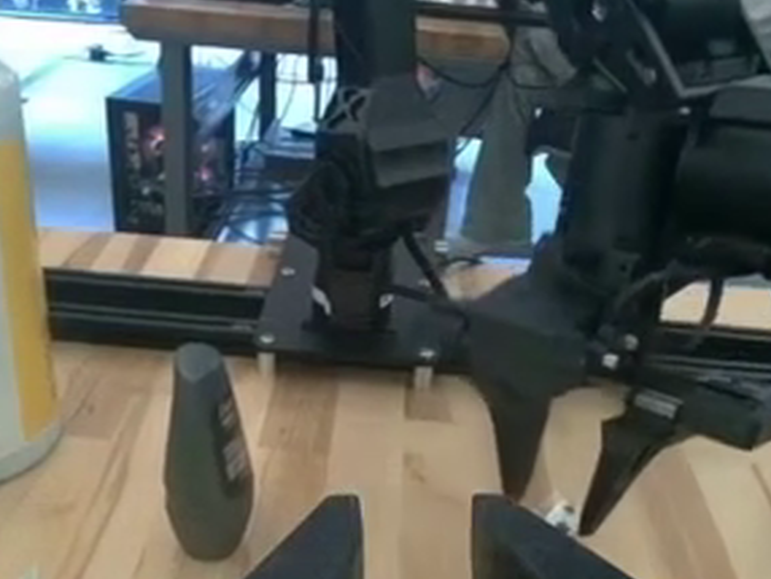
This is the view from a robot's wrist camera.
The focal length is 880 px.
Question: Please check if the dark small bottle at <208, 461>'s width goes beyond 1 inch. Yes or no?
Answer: Yes

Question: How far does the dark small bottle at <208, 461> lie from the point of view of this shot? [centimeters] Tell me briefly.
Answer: Measured from the camera, the dark small bottle at <208, 461> is 40.8 centimeters away.

